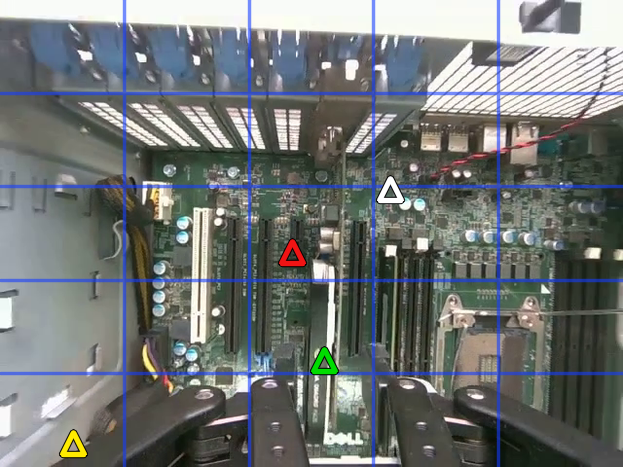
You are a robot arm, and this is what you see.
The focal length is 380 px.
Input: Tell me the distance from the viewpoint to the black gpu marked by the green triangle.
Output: approx. 18.5 cm
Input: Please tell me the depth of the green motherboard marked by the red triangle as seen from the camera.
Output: approx. 25.1 cm
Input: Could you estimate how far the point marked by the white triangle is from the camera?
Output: approx. 25.8 cm
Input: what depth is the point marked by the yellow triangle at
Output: approx. 17.6 cm
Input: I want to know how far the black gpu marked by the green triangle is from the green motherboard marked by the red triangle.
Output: approx. 8.5 cm
